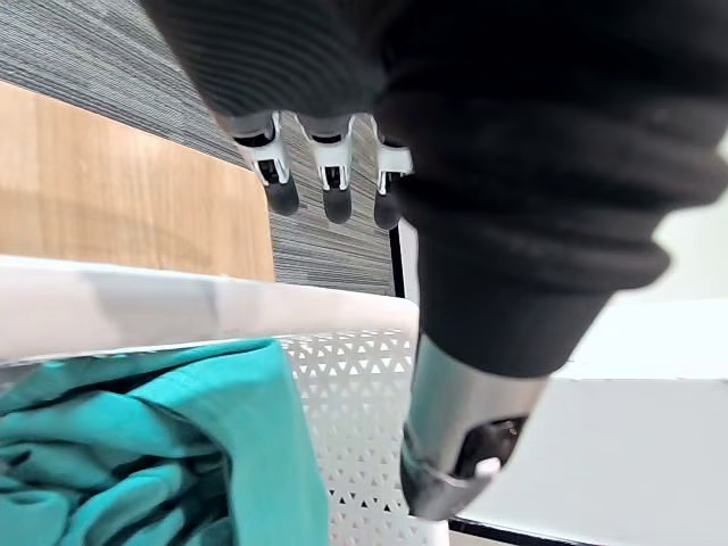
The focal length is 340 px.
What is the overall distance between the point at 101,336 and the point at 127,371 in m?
0.071

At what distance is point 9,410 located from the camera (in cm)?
11.4

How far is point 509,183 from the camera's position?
47 mm

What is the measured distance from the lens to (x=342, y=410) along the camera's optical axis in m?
0.223

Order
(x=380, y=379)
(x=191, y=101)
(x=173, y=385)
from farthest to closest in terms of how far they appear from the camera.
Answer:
1. (x=191, y=101)
2. (x=380, y=379)
3. (x=173, y=385)

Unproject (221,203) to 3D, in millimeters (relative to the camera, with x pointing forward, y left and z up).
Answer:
(259, 114, 62)

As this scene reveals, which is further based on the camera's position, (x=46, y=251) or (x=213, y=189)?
(x=213, y=189)

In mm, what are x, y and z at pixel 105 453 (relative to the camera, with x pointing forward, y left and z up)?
(126, 99, -62)

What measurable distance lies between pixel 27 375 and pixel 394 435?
17.1 cm

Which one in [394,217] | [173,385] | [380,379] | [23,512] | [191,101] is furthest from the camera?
[191,101]

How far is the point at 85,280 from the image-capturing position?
2.82 inches

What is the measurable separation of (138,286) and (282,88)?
55 mm

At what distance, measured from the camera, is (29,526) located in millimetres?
93

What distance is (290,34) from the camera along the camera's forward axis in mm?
55

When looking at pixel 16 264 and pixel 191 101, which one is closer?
pixel 16 264

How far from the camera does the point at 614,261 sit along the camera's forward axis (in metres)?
0.047

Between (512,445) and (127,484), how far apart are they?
5.23 inches

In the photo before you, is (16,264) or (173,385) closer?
(16,264)

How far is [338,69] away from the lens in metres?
0.060

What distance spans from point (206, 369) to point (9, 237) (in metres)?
0.103

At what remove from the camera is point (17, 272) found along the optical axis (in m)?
0.065

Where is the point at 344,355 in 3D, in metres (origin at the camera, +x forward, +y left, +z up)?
(0.227, 0.019, -0.047)
